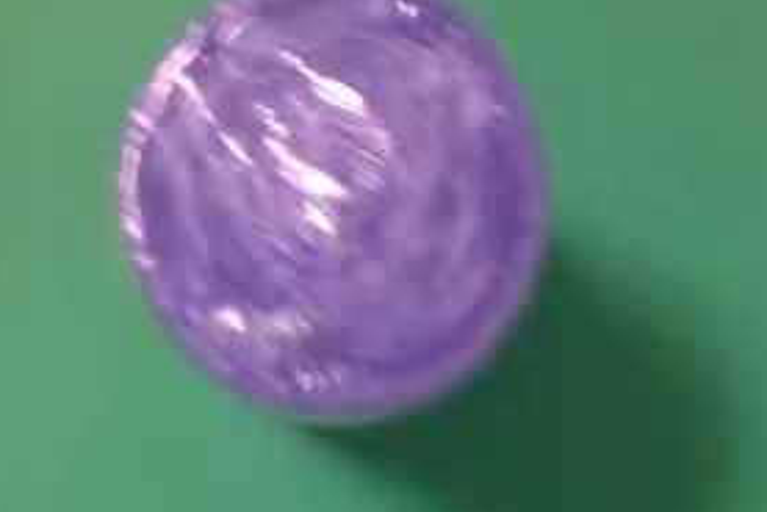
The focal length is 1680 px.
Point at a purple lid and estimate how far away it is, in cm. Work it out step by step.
Position in the image: (333, 192)
Edges: (120, 197), (544, 197)
Apparent size = 544 − 120 = 424 px
Real size ≈ 6.2 cm
Depth = focal length × real size ÷ apparent size = 1680 × 6.2 ÷ 424 = 24.6 cm
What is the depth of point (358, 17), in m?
0.243
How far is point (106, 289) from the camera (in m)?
0.360
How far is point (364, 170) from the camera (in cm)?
24.4
